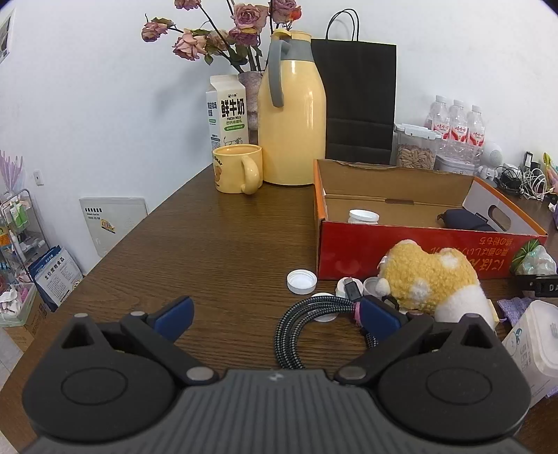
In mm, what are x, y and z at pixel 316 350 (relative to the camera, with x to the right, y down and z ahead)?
(32, 96, 196)

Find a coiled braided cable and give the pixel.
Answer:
(307, 327)

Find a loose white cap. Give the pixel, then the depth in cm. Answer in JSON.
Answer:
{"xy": [301, 280], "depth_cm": 25.9}

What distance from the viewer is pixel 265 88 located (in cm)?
43.4

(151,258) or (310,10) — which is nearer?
(151,258)

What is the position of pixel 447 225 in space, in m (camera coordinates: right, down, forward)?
(0.268, -0.012, 0.347)

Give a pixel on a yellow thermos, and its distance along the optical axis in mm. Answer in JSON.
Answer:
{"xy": [293, 122], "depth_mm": 448}

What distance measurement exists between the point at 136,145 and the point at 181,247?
67.9 centimetres

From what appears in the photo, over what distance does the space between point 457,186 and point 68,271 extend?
168.9 cm

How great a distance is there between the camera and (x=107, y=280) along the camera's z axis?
269 mm

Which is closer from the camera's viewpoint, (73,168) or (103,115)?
(103,115)

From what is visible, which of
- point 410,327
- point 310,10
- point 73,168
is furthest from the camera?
point 73,168

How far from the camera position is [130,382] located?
49 millimetres

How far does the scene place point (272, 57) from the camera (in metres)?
0.360

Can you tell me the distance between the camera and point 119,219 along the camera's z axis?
95.7 cm

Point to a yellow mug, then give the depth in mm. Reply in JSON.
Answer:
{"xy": [237, 172], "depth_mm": 456}

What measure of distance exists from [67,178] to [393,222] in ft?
4.304

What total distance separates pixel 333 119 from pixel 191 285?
495 millimetres

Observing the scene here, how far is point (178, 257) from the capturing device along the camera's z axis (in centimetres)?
31.0

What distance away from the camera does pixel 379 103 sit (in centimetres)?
51.9

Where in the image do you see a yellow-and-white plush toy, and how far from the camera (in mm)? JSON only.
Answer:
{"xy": [432, 283], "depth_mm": 188}

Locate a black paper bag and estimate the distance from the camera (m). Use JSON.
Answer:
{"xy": [356, 105], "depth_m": 0.536}

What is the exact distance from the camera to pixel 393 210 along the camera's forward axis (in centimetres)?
41.7
